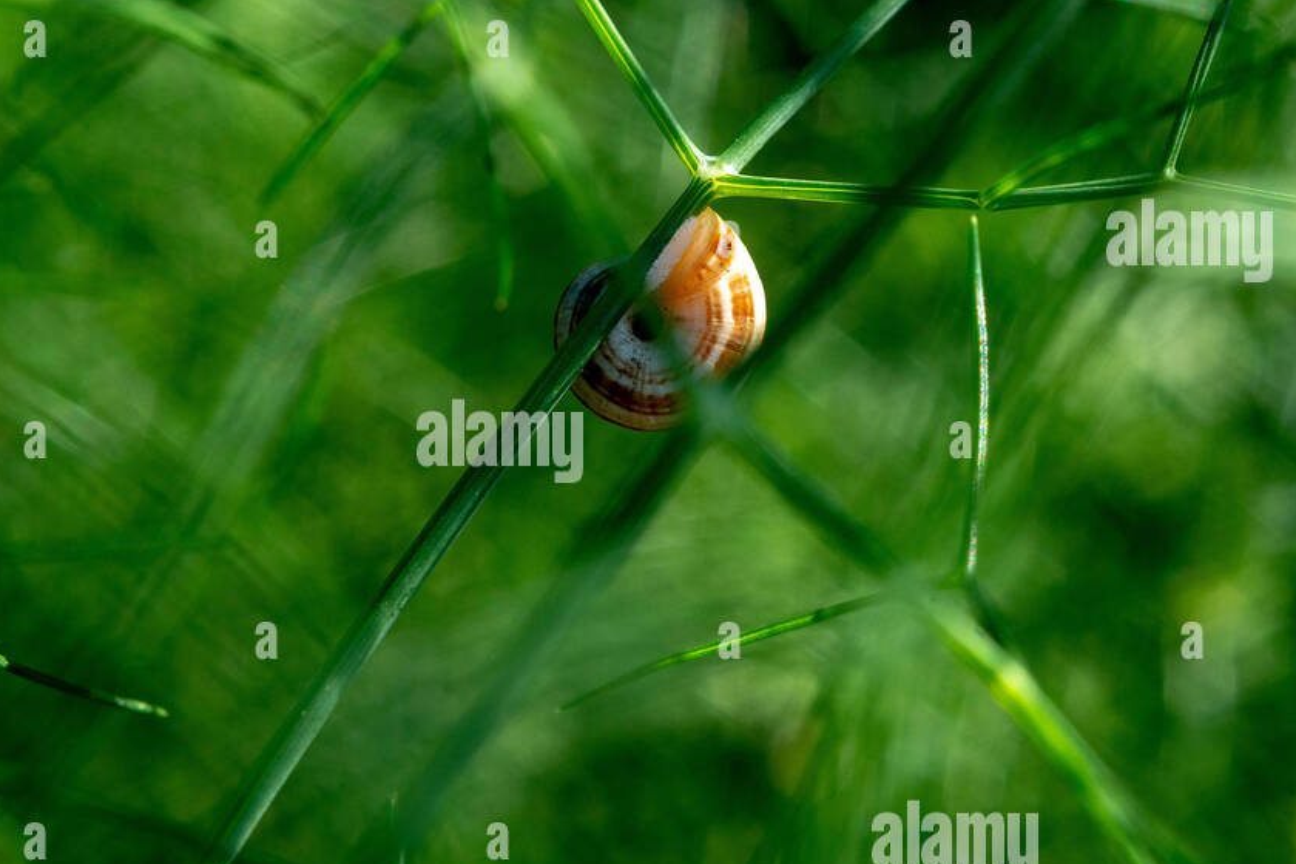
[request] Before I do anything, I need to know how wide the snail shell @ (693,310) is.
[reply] 1.3 cm
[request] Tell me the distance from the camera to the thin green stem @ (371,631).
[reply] 8.4 cm
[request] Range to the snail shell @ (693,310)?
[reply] 10.0 cm
